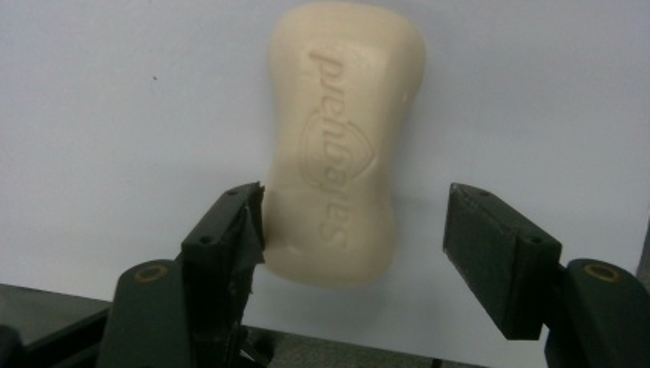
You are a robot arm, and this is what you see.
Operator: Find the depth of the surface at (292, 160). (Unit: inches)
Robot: Roughly 4.1 in
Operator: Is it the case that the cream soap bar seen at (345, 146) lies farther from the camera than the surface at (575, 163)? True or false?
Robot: False
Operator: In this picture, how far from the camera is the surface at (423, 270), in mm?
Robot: Roughly 147 mm
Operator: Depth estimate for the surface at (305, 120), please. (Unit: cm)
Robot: Roughly 10.2 cm
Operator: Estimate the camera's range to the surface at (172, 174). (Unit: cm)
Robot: Roughly 14.7 cm
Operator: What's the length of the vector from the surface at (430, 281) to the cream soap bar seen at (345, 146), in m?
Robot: Roughly 0.082 m
